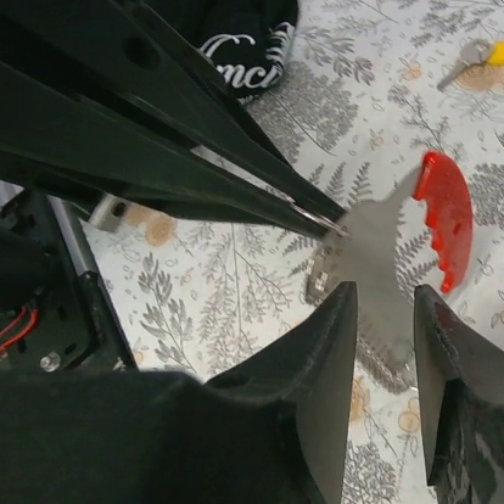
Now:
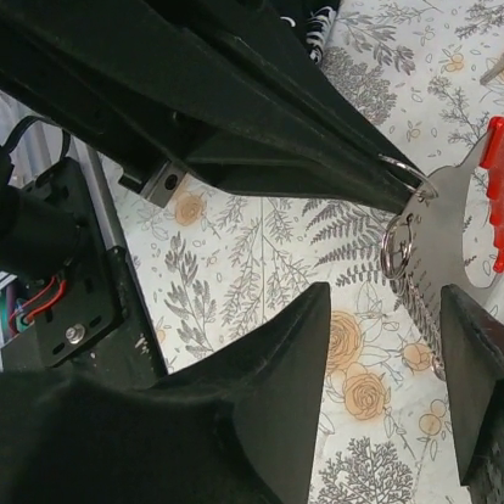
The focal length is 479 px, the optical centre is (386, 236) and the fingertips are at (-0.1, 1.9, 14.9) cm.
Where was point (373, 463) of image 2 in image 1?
[356, 464]
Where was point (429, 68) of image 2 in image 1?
[388, 78]
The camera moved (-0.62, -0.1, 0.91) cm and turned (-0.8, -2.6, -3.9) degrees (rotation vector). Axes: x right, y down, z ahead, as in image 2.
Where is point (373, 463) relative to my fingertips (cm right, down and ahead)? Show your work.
In image 1: (356, 464)
Lens distortion: small
With the camera's turn undone = (356, 464) rotated by (0.8, 2.6, 3.9) degrees = (363, 453)
Parallax in x = 363 - 373 = -10 px
Pixels from centre = 363 - 386 = -23 px
Depth = (focal length * move right - pixels from centre * move ahead) / parallax = (479 * (-0.62) - (-23) * 0.91) / (-10) = (-296.98 - (-20.93)) / (-10) = -276.05 / (-10) = 27.6 cm
Right of the camera = (x - centre x) * depth / focal length = (373 - 386) * 27.6 / 479 = -0.7 cm
Down from the camera = (y - centre y) * depth / focal length = (463 - 236) * 27.6 / 479 = 13.1 cm
Offset = (right, down, depth) - fingertips = (-0.7, 13.1, 27.6) - (-0.1, 1.9, 14.9) = (-0.6, 11.2, 12.7) cm
Between the fingers? no
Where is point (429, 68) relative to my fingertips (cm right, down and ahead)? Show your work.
In image 1: (388, 78)
Lens distortion: small
With the camera's turn undone = (388, 78) rotated by (0.8, 2.6, 3.9) degrees = (421, 72)
Parallax in x = 421 - 429 = -8 px, too small to triangulate
Depth by eye: about 36.8 cm
Right of the camera = (x - centre x) * depth / focal length = (429 - 386) * 36.8 / 479 = 3.3 cm
Down from the camera = (y - centre y) * depth / focal length = (68 - 236) * 36.8 / 479 = -12.9 cm
Offset = (right, down, depth) - fingertips = (3.3, -12.9, 36.8) - (-0.1, 1.9, 14.9) = (3.4, -14.8, 21.9) cm
Between the fingers? no
